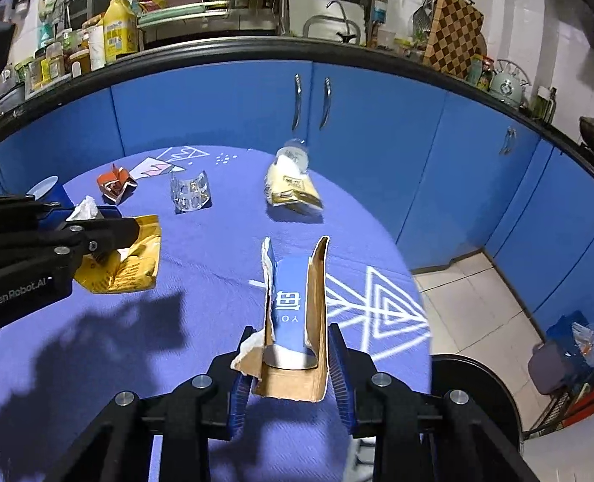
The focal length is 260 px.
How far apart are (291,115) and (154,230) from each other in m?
0.412

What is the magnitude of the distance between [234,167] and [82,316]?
10.60 inches

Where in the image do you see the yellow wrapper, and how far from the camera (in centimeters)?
(129, 266), 12.5 centimeters

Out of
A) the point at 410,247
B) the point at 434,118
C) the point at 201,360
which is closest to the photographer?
the point at 201,360

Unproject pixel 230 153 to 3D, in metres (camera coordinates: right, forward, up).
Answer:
(-0.104, 0.389, 0.139)

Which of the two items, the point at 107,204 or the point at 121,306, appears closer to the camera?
the point at 121,306

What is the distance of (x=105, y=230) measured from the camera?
113 mm

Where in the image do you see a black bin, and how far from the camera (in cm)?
(475, 385), 22.7 cm

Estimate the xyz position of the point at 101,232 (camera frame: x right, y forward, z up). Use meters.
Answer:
(-0.101, 0.109, 0.007)

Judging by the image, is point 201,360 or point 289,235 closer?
point 201,360

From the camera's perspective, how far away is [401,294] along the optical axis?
209 mm

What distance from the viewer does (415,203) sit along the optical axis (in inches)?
29.99

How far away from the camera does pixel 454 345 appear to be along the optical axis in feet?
2.611

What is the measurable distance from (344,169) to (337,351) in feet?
1.856

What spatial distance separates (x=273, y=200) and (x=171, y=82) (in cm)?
32.7

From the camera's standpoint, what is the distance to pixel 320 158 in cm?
56.5

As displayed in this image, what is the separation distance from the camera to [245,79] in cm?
39.9

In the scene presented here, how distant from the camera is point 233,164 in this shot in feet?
1.183

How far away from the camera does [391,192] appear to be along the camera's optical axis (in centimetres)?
70.4
